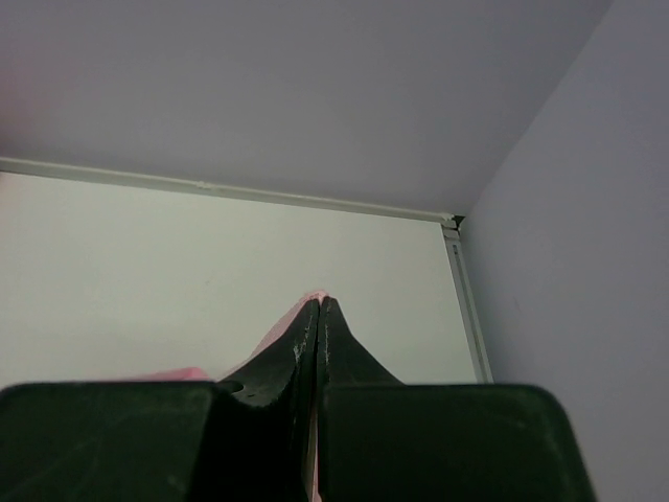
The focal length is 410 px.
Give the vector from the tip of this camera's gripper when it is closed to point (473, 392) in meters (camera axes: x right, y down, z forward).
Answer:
(0.016, -0.008, -0.116)

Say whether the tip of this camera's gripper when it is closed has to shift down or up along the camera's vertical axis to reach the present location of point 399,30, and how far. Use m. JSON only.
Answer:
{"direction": "up", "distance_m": 0.336}

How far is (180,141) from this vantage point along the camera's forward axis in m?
0.728

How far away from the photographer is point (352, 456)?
30mm

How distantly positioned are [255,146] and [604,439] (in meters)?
0.679

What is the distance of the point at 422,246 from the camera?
833 millimetres

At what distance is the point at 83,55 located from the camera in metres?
0.598

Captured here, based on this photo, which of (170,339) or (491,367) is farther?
(491,367)

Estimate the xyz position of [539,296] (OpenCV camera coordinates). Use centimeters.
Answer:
(32.1, 6.7, 64.8)

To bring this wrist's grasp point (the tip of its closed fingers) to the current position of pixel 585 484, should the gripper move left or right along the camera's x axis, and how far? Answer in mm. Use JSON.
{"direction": "right", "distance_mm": 23}

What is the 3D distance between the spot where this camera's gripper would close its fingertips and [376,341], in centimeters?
55.4

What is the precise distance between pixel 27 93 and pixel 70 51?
0.120m

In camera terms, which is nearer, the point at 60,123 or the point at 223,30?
the point at 223,30

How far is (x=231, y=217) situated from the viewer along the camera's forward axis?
772 mm

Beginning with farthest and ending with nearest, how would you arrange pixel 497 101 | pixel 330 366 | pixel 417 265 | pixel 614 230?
pixel 417 265 > pixel 497 101 > pixel 614 230 > pixel 330 366

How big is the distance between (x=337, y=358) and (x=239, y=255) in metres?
0.657

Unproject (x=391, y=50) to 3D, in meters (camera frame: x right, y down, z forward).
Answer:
(0.081, -0.300, 0.606)

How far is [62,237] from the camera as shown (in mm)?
673

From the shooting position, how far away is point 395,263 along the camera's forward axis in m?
0.792

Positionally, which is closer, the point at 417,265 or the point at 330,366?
the point at 330,366

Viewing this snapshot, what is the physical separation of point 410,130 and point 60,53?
1.810 feet

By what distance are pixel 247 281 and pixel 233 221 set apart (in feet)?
0.439

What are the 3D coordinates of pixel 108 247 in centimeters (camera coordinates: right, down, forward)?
(-37.9, -1.1, 68.1)

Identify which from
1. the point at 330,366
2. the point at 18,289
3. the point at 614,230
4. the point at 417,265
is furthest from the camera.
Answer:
the point at 417,265

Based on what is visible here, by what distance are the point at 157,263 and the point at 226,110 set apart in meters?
0.277

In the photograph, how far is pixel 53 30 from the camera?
0.569 metres

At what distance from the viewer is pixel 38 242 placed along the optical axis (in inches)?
25.94
